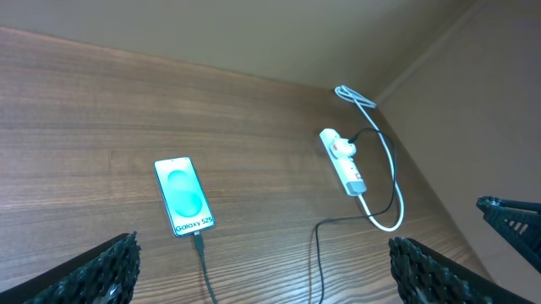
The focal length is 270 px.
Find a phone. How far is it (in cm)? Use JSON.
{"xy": [184, 198], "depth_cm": 47.3}
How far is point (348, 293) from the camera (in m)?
0.531
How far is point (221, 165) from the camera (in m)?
0.563
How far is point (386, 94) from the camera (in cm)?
107.4
